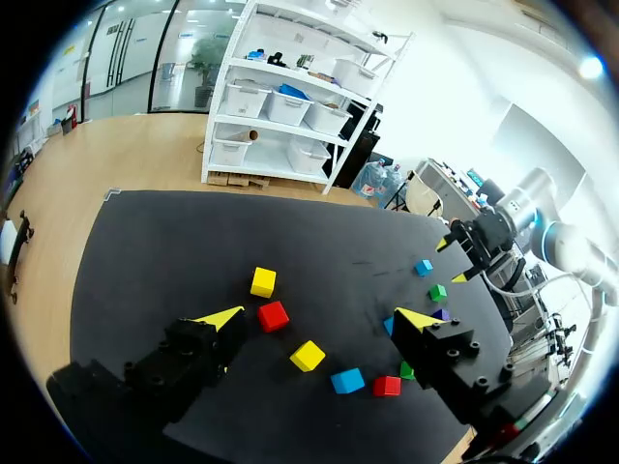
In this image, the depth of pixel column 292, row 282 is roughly 13 in.
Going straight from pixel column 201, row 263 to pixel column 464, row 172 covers 158 in.
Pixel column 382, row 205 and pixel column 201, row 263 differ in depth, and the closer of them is pixel column 201, row 263.
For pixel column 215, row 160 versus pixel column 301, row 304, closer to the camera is pixel column 301, row 304.
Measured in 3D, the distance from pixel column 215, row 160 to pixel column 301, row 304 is 58 in.
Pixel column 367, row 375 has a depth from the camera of 10 in.
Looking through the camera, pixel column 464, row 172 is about 113 in away.
